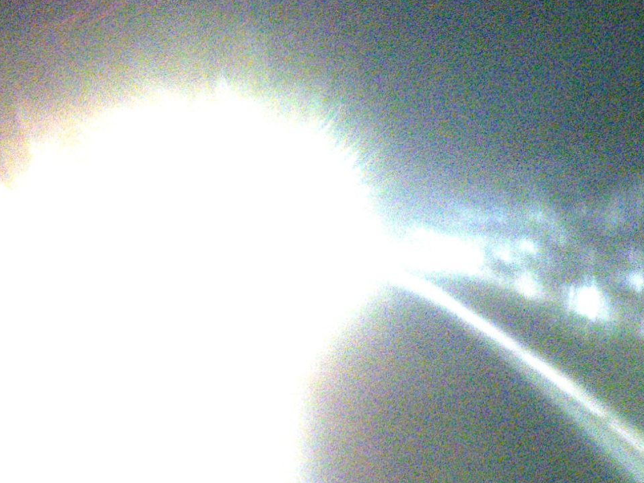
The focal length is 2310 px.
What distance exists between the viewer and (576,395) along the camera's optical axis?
2002cm

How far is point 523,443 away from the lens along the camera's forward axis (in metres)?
15.8

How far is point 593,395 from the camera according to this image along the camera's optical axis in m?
19.7

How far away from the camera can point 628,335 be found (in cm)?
2630

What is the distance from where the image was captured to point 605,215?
32847mm

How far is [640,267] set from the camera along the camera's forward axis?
92.0ft

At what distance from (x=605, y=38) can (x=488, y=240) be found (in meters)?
13.5

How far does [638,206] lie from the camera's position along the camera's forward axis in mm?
29101

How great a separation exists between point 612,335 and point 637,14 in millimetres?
34015

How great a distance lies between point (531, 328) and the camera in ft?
99.5

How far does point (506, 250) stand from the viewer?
173 feet

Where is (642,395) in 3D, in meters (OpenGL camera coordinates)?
(2.61, -1.24, -18.71)

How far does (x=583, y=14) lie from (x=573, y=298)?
30521mm

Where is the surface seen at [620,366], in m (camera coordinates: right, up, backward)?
(2.79, -1.16, -21.54)

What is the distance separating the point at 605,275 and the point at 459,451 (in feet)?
55.5

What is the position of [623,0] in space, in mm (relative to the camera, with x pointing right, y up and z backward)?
(7787, 6189, -59456)
